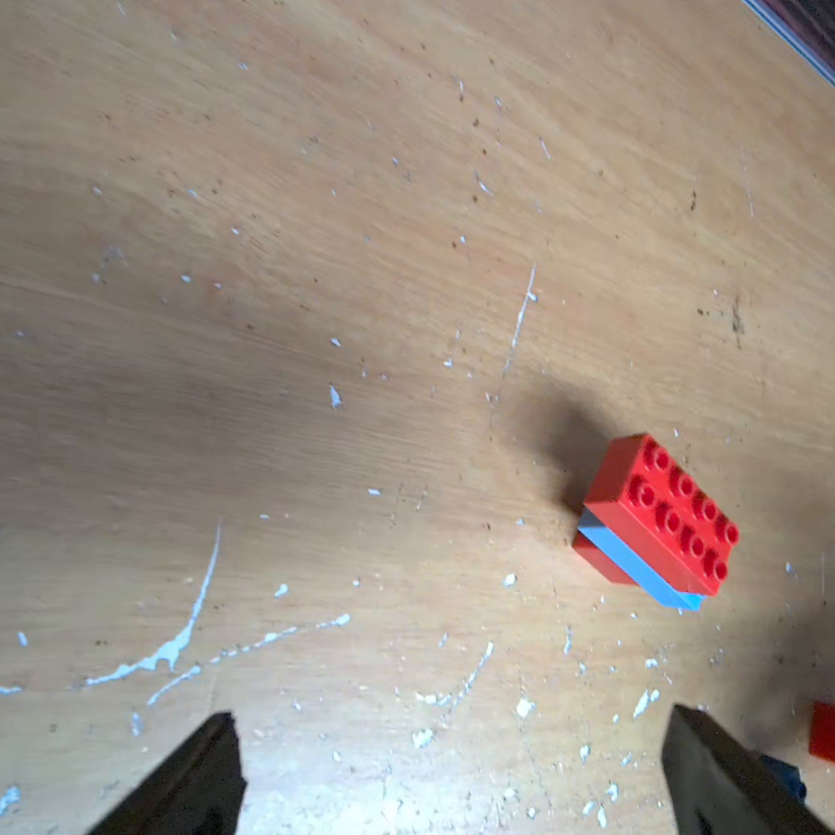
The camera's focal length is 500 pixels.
gripper lateral delta to the red toy brick near x=649, y=503 (m; positive means right): 0.08
forward gap from the gripper tips along the gripper's axis to the red toy brick near x=649, y=503 (m): 0.10
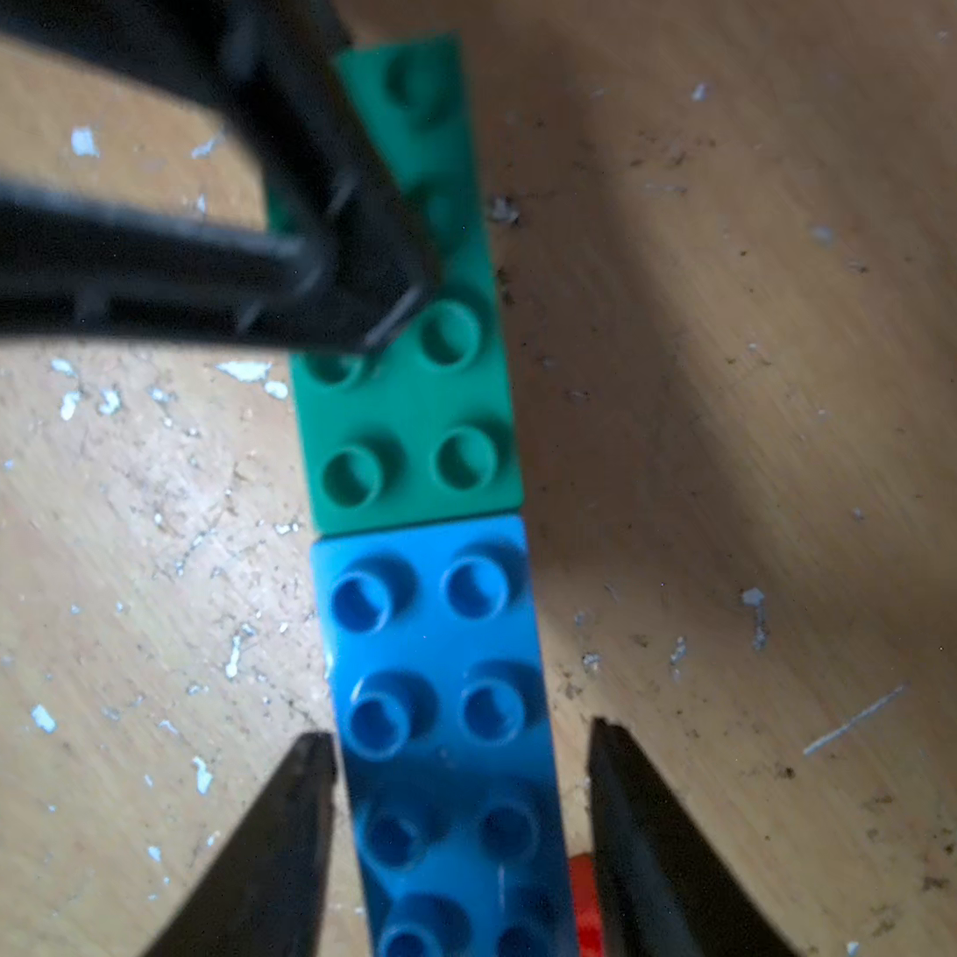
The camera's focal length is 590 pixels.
forward gap from the gripper tips along the gripper's axis to the green brick near x=409, y=440 (m): 0.01
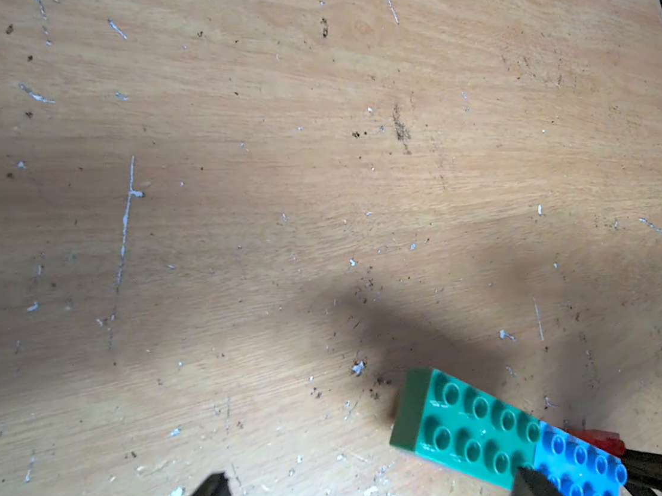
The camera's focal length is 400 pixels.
forward gap from the gripper tips along the gripper's axis to the green brick near x=454, y=424 (m): 0.06
